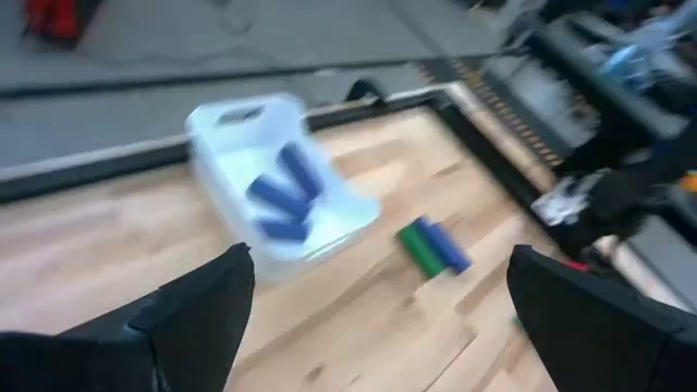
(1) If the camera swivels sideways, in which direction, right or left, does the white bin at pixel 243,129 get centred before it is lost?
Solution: left
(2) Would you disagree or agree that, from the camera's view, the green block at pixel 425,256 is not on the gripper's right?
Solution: disagree
